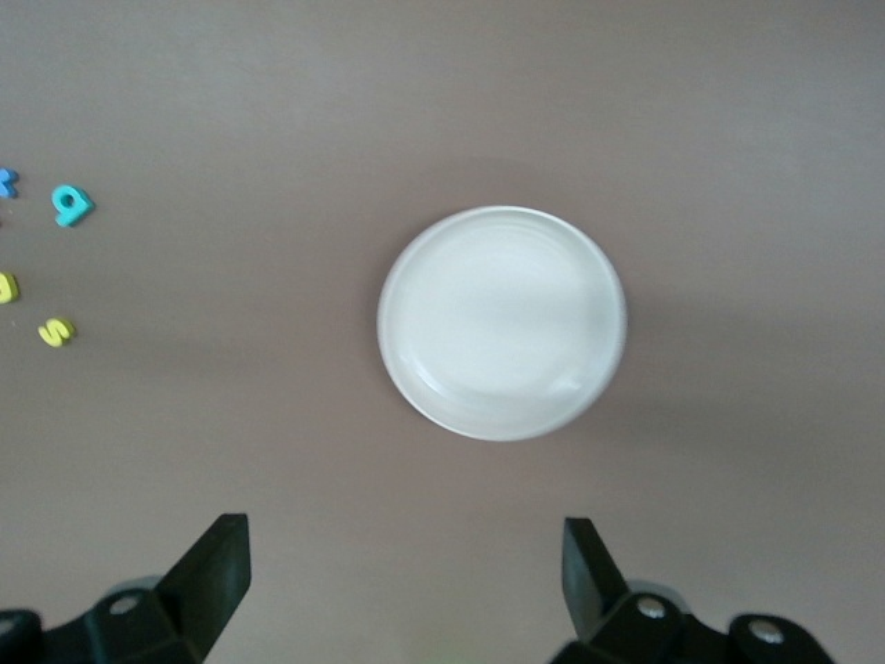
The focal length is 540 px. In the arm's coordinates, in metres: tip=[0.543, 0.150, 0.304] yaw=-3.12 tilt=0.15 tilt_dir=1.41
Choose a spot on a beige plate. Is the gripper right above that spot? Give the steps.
Beige plate: pixel (504, 323)
Going straight down, the gripper lands at: (438, 310)
Offset right in the image ≈ 0.056 m
Offset up in the image ≈ -0.011 m
Image right, in the arm's axes = (cos(yaw), sin(yaw)) = (cos(-3.12), sin(-3.12)) = (-1.000, -0.022)
Image up, in the arm's axes = (-sin(yaw), cos(yaw)) = (0.022, -1.000)
Move = offset right × image right + offset up × image up = 0.056 × (-1.000, -0.022) + (-0.011) × (0.022, -1.000) = (-0.056, 0.010) m
Goal = tip + move = (0.543, 0.150) + (-0.056, 0.010) = (0.487, 0.160) m
Length of the move = √((-0.056)² + 0.010²) = 0.057 m
Lined up (within 0.02 m)? 0.057 ≥ 0.02, so no
